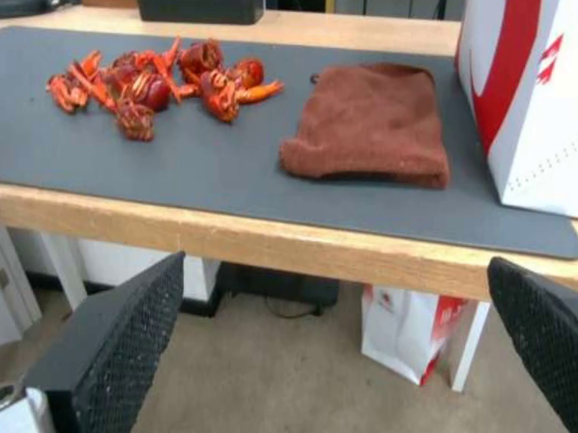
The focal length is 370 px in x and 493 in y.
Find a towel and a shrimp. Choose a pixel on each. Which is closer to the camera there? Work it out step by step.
Towel: at (371, 127), depth ≈ 30.6 cm
Shrimp: at (153, 83), depth ≈ 37.4 cm
Compare the depths: 30.6 < 37.4
Closer to the camera: towel
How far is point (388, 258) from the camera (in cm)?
23.4
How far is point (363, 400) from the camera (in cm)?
112.4
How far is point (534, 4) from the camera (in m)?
0.232
